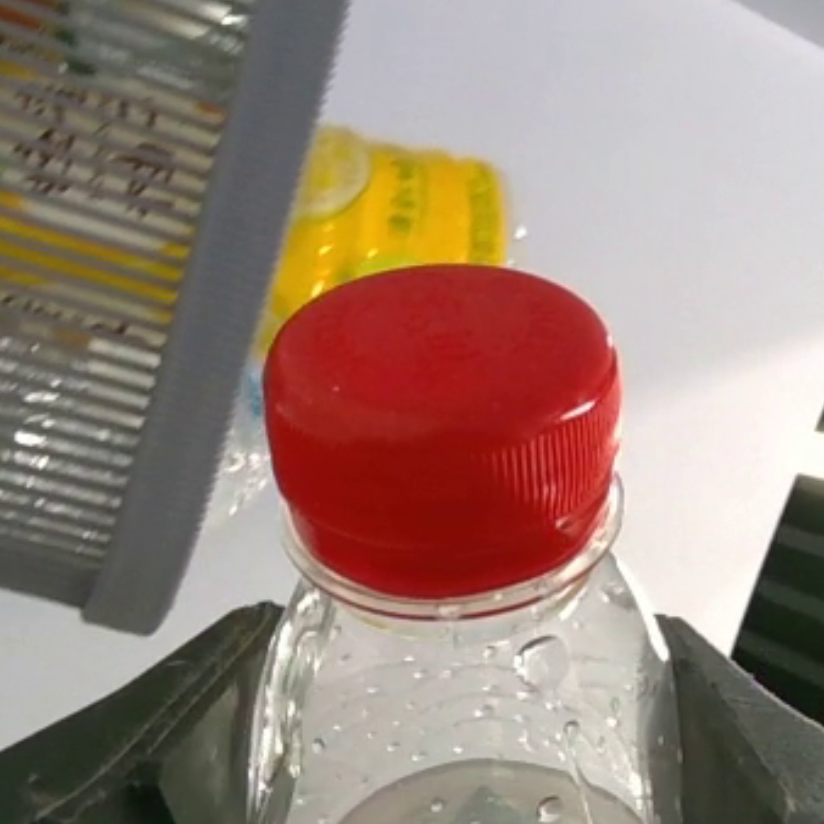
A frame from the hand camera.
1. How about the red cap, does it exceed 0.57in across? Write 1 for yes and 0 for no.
1
